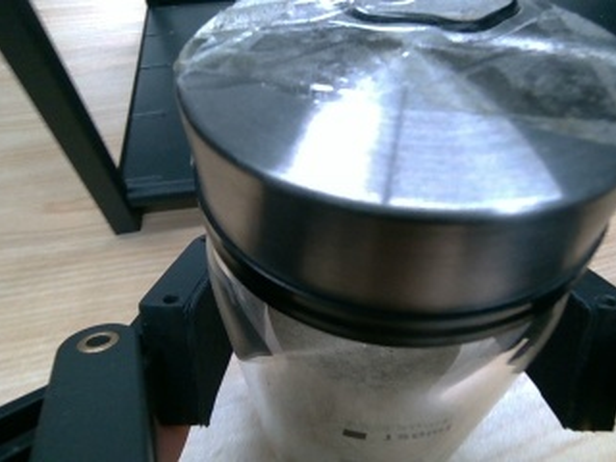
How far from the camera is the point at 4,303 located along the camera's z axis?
0.507ft

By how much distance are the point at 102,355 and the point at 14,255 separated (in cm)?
13.5

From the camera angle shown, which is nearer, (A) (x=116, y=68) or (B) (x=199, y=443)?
(B) (x=199, y=443)

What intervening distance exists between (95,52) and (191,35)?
65 millimetres

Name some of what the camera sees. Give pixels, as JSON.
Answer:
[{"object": "clear jar", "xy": [384, 384]}]

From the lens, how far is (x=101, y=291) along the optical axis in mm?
156

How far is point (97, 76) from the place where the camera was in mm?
252

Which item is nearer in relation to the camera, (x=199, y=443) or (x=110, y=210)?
(x=199, y=443)

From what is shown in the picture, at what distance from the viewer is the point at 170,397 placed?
0.234 ft

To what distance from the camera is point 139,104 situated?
0.212 meters

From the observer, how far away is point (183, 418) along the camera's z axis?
0.236 ft

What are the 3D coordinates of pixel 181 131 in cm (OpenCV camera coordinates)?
(-5.8, -4.6, 19.7)

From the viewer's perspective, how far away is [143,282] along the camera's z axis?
0.518 ft

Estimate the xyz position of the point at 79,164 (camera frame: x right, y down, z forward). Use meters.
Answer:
(-0.077, -0.022, 0.144)

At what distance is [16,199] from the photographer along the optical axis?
18.8 cm

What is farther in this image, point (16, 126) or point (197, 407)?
point (16, 126)

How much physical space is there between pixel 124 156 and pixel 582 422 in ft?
0.610

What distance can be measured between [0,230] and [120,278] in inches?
2.41
